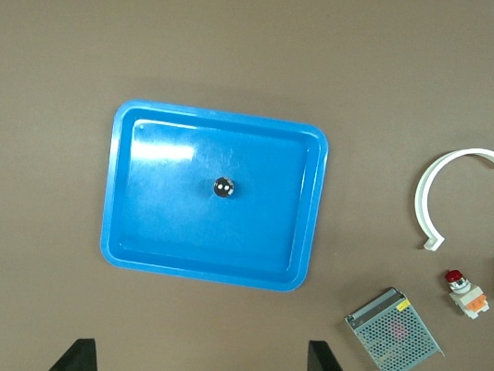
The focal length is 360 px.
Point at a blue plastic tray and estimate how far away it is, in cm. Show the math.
Pixel: (167, 224)
Endpoints: (108, 180), (317, 211)
Apparent size = √((317 - 108)² + (211 - 180)²) = 211 px
True size ≈ 33.1 cm
Depth = focal length × true size / apparent size = 360 × 33.1 / 211 = 56.5 cm
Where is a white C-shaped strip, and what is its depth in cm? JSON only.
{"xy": [420, 192], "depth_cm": 57.3}
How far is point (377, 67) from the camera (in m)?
0.566
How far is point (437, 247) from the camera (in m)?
0.571
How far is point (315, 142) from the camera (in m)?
0.553
